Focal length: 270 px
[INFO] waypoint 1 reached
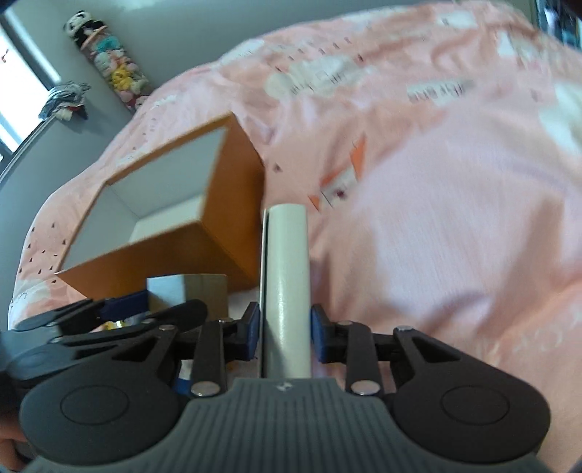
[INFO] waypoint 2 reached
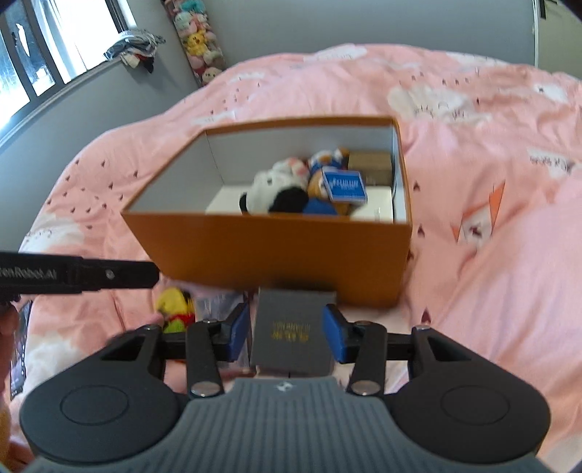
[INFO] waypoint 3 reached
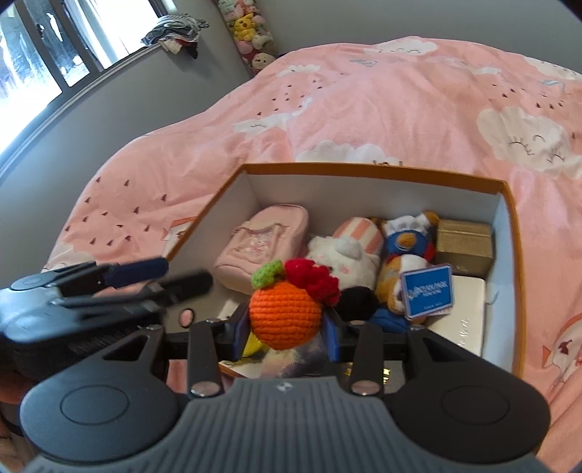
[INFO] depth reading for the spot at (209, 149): 18.8 inches
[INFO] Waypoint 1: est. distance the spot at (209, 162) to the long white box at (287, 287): 13.3 inches
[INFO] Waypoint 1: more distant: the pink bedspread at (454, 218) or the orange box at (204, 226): The orange box
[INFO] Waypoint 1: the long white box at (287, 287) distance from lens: 5.2 inches
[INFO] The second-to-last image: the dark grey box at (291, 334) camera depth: 9.2 inches
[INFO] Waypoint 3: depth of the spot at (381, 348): 3.0 inches
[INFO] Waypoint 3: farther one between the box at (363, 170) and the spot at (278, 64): The spot at (278, 64)
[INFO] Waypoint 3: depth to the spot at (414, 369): 2.6 inches
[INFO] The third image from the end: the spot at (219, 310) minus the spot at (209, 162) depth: -7.3 inches
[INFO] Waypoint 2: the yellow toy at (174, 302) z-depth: 12.1 inches
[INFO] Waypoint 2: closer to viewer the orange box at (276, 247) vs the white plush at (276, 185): The orange box
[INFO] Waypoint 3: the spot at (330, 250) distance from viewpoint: 9.9 inches
